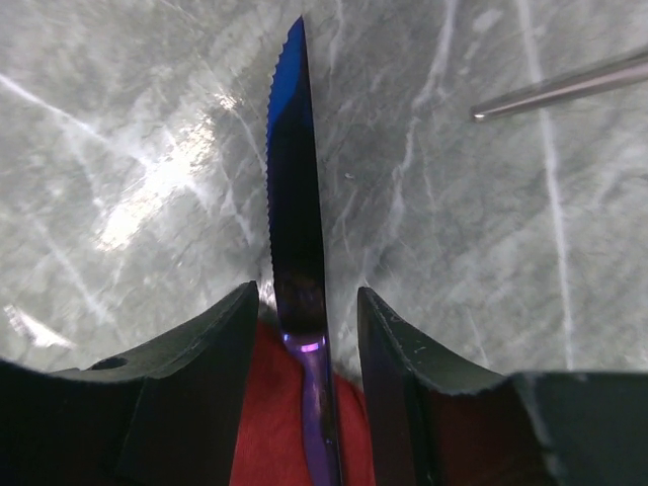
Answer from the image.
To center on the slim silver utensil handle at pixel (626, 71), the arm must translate right.
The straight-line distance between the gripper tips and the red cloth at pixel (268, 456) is 8.1 cm.
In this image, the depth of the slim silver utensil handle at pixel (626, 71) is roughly 13.5 cm.
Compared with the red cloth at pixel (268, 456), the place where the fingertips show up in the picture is higher.
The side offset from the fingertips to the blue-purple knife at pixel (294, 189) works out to 0.4 cm to the left.
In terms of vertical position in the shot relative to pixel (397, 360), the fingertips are further up.
